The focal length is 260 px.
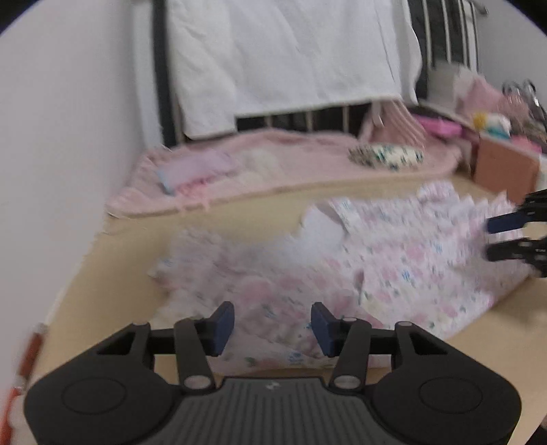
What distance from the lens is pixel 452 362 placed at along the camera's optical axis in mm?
59

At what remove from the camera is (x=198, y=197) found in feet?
1.39

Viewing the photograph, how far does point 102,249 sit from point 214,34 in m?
0.56

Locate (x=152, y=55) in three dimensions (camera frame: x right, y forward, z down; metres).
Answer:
(-0.374, 0.558, -0.599)

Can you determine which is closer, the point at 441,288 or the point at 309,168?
the point at 441,288

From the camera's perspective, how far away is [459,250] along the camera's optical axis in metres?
0.26

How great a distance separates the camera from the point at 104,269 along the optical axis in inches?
11.12

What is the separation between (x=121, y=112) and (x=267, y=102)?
1.256ft

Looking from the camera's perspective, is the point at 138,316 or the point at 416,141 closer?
the point at 138,316

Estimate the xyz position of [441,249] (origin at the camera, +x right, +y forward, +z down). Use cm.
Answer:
(20.4, 26.3, 0.1)

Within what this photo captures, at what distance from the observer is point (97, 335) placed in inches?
7.52

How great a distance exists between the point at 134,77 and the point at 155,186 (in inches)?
17.32

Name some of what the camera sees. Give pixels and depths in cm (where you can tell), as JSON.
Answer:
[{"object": "pink blanket", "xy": [274, 164], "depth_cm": 47.9}, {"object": "white sheet", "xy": [284, 58], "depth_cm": 54.6}, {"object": "wall", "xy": [68, 120]}, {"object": "pink-and-white floral garment", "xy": [342, 270], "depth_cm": 25.1}]

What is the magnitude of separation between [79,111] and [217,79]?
350 mm

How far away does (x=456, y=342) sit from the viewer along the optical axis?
0.16 metres

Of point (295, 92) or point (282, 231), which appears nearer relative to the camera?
point (282, 231)

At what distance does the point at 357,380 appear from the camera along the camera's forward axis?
6.1cm

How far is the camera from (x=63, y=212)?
268 millimetres
